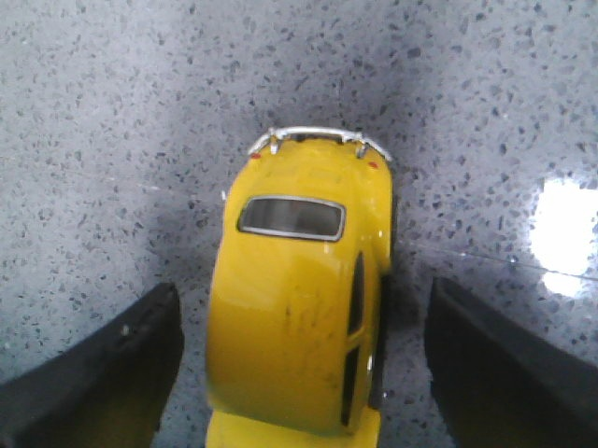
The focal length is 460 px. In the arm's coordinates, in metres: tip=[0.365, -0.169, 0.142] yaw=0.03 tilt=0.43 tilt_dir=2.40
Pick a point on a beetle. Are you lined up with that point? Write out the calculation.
Beetle: pixel (294, 309)
Going straight down, the gripper lands at: (298, 336)
Gap right in the image ≈ 0.003 m
Gap up in the image ≈ 0.011 m
Image right, in the arm's axes = (cos(yaw), sin(yaw)) = (cos(0.03), sin(0.03)) = (1.000, 0.030)
Image up, in the arm's axes = (-sin(yaw), cos(yaw)) = (-0.030, 1.000)
Move = gap right · image right + gap up · image up = 0.003 · (1.000, 0.030) + 0.011 · (-0.030, 1.000) = (0.003, 0.011) m
Goal = tip + move = (0.365, -0.169) + (0.003, 0.011) = (0.368, -0.158) m
Distance to move = √(0.003² + 0.011²) = 0.011 m
Lined up (within 0.02 m)? 0.011 < 0.02, so yes
